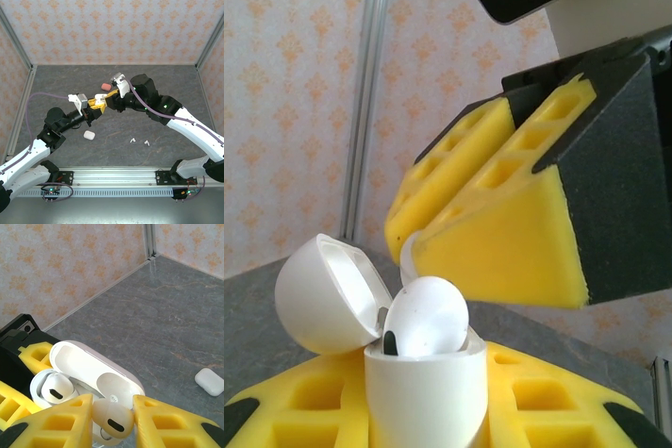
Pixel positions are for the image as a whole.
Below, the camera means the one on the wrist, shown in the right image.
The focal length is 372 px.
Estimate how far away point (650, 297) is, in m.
0.66
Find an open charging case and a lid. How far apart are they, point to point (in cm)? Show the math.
Open charging case: pixel (425, 391), depth ≈ 5.4 cm
Lid: pixel (326, 292), depth ≈ 6.2 cm
Offset across the image ≈ 2.1 cm
Depth offset = 6.2 − 5.4 = 0.8 cm
Straight-line distance = √(offset across the image² + depth offset²) = √(2.1² + 0.8²) = 2.2 cm
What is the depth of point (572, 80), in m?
0.10
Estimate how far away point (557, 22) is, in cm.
13.6
